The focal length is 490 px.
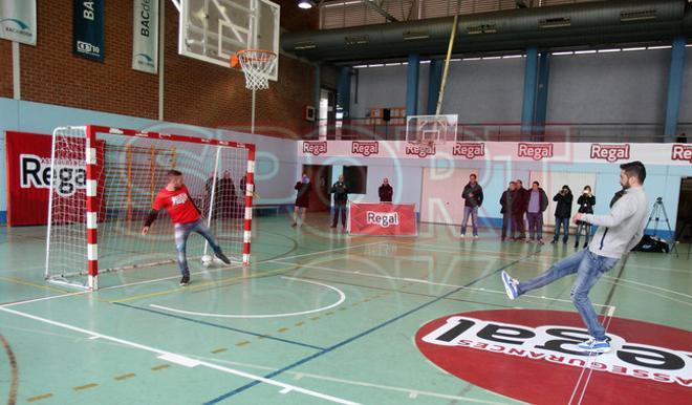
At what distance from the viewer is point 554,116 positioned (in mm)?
23547

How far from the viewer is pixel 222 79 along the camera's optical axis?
21.5 metres

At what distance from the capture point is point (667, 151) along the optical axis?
59.8 ft

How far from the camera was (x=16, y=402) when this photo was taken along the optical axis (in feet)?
12.5

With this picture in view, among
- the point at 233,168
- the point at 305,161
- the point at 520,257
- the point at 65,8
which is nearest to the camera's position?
the point at 520,257

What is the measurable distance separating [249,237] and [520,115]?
18.1 metres

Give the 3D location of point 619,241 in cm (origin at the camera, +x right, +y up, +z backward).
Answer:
(288, -41, -520)

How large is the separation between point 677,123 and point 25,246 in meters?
23.6

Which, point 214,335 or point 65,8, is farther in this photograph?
point 65,8

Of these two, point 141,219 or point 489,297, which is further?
point 141,219

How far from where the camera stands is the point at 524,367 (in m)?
4.89

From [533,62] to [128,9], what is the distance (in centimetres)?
1647

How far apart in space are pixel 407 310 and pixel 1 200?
44.6 ft

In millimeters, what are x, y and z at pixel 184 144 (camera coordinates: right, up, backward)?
(-6277, 2255, -19125)

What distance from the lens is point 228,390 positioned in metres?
4.14

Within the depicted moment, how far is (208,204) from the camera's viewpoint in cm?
1838

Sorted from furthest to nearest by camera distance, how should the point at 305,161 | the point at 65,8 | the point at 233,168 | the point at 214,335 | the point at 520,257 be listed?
the point at 305,161 > the point at 233,168 > the point at 65,8 > the point at 520,257 > the point at 214,335

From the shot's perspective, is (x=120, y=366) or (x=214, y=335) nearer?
(x=120, y=366)

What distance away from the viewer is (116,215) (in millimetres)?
16922

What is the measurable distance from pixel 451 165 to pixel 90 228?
17.2 m

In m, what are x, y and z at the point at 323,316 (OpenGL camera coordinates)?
(-0.30, -1.50, -6.51)

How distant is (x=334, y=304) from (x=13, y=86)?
1304 centimetres

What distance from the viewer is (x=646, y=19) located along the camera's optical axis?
56.8ft
